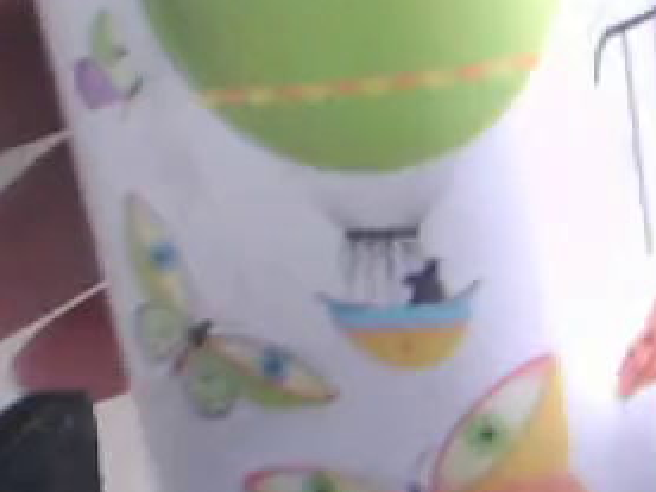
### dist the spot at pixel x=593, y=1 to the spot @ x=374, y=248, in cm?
About 2.6 cm.

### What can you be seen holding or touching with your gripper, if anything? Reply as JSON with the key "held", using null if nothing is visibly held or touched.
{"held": null}

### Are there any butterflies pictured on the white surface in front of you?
Yes, there are butterflies pictured on it.

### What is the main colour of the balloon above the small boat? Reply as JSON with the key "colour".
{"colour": "green"}

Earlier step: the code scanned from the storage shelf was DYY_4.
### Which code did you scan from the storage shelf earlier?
The code scanned from the storage shelf was DYY_4.

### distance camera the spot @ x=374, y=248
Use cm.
I'd say 9.3 cm.

